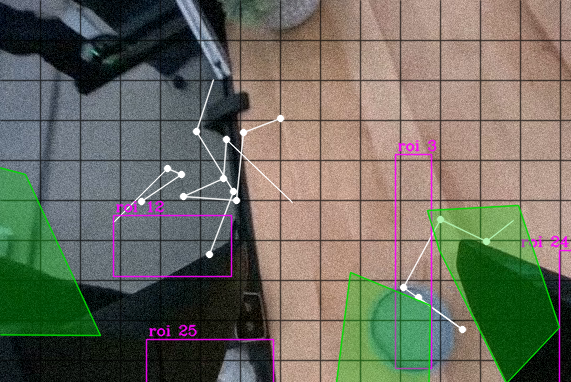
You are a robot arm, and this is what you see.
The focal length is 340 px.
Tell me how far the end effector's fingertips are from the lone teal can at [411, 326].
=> about 18.1cm
